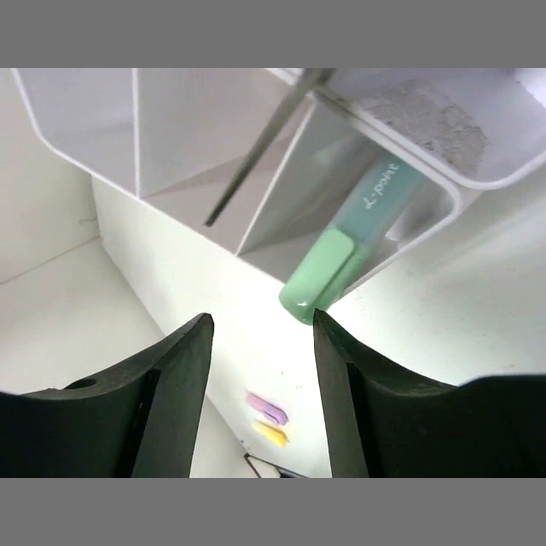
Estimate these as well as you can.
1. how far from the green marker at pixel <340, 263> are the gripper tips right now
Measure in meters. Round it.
0.04
